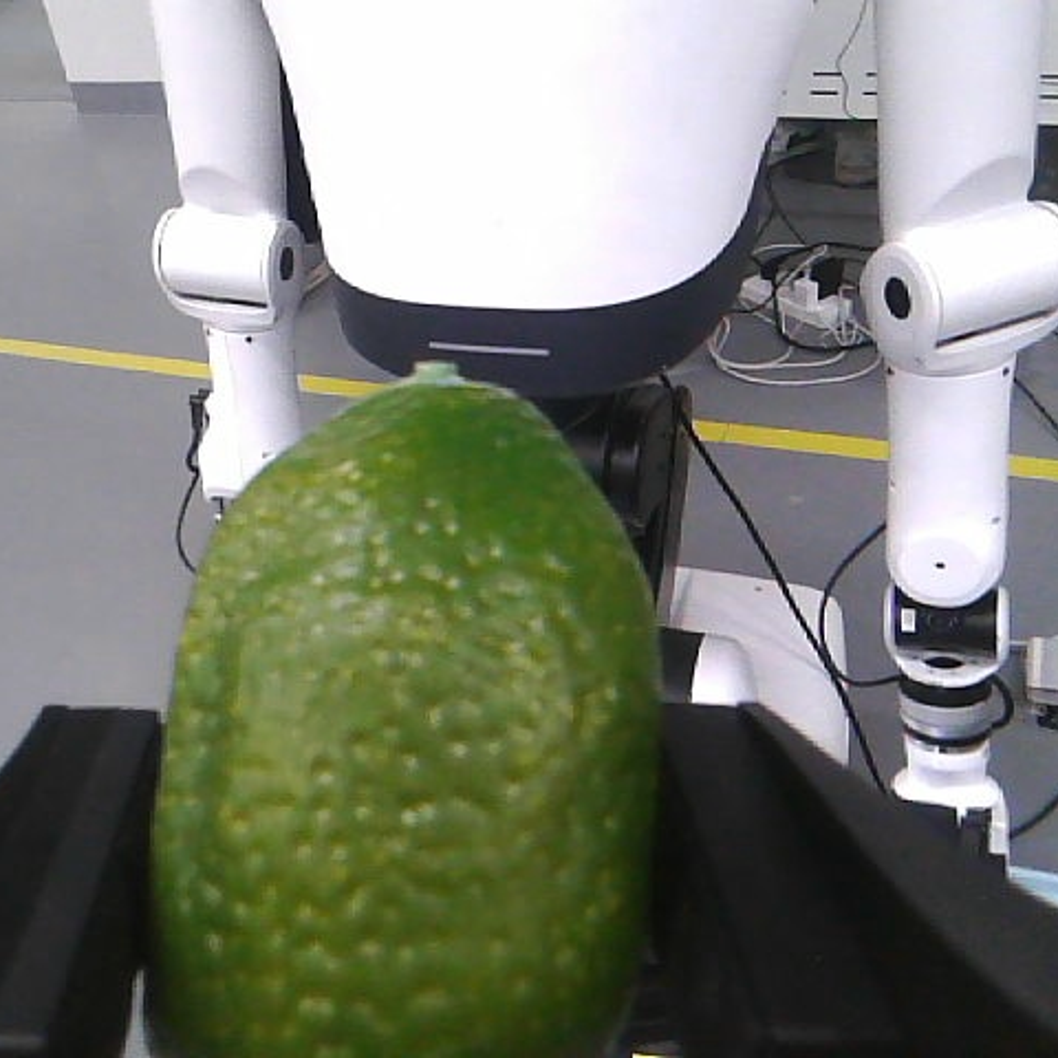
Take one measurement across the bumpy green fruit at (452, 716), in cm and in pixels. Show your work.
True size ~ 4.9 cm
Opposite edges: (169, 709), (656, 722)
Apparent size = sqrt((656 - 169)**2 + (722 - 709)**2) = 487 px
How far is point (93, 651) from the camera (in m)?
1.72
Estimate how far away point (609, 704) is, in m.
0.11
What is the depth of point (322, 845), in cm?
9.8
